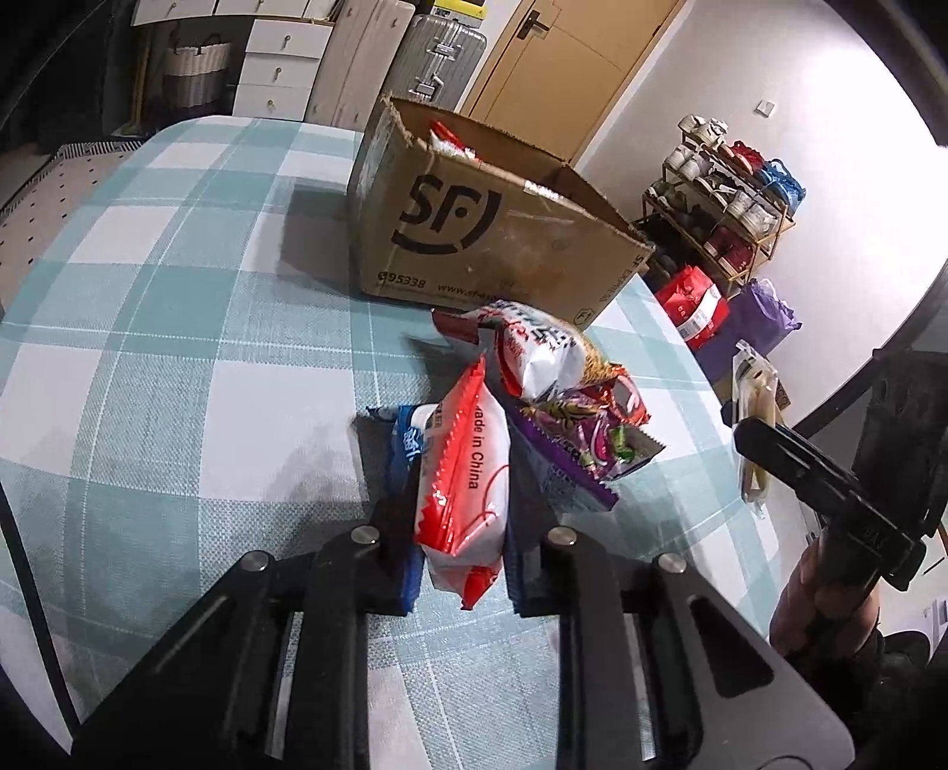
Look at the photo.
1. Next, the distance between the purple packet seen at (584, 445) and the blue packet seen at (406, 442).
81 mm
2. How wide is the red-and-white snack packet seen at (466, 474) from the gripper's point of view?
22 mm
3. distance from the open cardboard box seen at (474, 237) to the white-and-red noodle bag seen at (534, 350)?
78 mm
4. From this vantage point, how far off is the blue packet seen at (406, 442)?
152 mm
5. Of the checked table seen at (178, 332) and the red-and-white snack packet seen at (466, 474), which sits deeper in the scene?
the checked table
